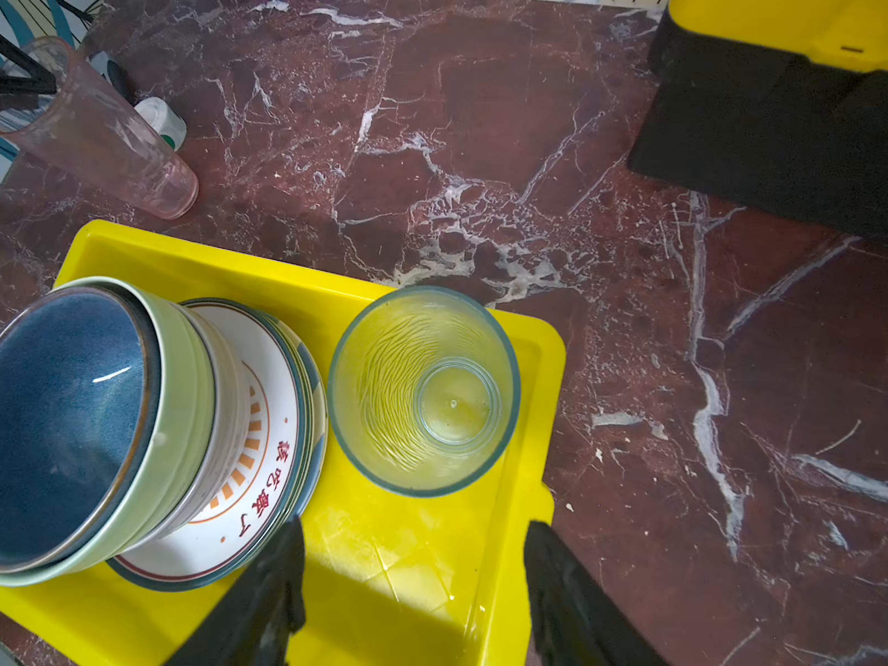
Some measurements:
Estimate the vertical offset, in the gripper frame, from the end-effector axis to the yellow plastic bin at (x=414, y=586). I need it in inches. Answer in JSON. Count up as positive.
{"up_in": -8}
